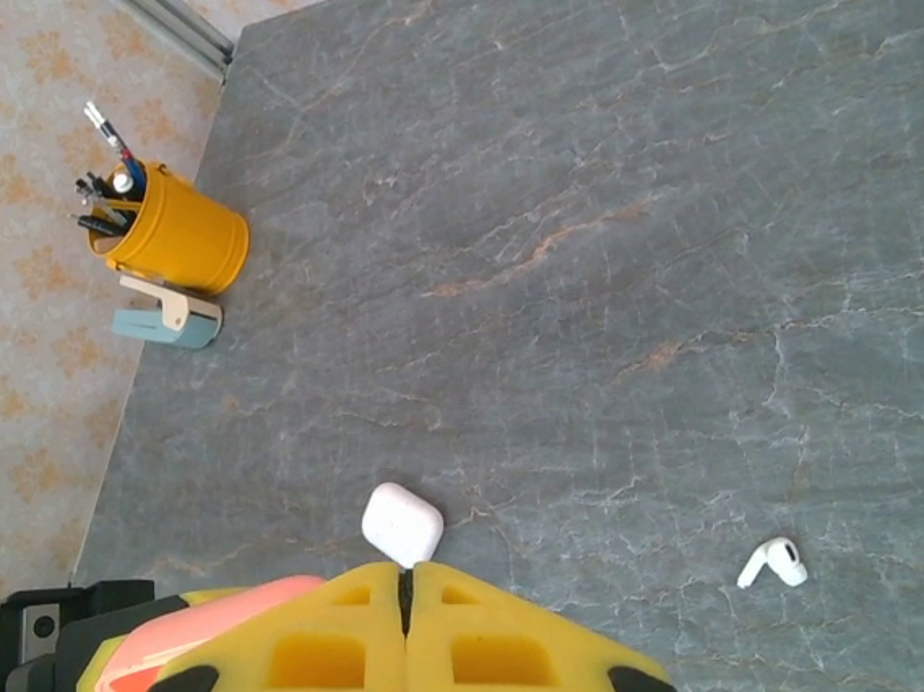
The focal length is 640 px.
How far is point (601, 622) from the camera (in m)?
0.353
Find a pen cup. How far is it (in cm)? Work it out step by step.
Pixel: (185, 239)
Opposite edges: (147, 276), (201, 195)
Apparent span = sqrt((201 - 147)^2 + (276 - 195)^2) = 97 px
Actual span ≈ 9.0 cm
Depth = focal length * actual span / apparent span = 640 * 9.0 / 97 = 59.4 cm
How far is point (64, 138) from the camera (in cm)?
67.8
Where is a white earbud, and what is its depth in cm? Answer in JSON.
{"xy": [778, 551], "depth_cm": 30.4}
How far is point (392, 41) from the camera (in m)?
0.584
